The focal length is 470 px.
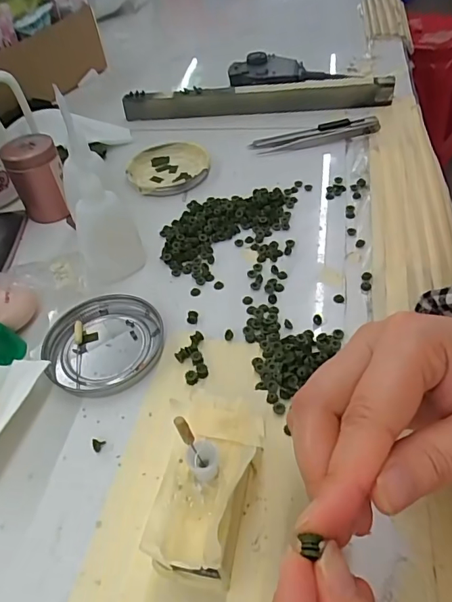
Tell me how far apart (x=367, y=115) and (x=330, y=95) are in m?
0.047

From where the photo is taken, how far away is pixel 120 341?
12.49 inches

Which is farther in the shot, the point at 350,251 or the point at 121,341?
the point at 350,251

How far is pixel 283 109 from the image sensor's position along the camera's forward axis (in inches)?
20.59

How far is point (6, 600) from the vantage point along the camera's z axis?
0.717ft

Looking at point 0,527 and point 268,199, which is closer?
point 0,527

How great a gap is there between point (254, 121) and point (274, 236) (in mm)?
204

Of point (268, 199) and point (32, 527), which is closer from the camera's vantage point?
point (32, 527)

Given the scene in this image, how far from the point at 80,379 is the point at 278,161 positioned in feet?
0.925

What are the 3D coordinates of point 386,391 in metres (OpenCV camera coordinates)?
(0.055, 0.031, 0.161)

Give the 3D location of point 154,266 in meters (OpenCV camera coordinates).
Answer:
(-0.055, -0.027, 0.364)

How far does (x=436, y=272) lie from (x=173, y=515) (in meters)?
0.241

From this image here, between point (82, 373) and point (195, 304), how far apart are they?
89 mm

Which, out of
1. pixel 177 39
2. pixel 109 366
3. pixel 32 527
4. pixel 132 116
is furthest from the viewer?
pixel 177 39

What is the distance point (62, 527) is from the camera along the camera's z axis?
239 millimetres

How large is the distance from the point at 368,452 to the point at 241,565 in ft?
0.348

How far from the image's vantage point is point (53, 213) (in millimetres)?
425

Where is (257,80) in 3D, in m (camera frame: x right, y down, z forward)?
(0.035, -0.246, 0.524)

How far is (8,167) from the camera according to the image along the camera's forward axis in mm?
385

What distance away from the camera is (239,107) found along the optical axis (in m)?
0.522

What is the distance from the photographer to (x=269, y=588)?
0.695ft

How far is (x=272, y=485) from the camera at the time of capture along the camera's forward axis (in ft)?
0.795

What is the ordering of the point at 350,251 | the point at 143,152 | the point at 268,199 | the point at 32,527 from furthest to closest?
the point at 143,152, the point at 268,199, the point at 350,251, the point at 32,527
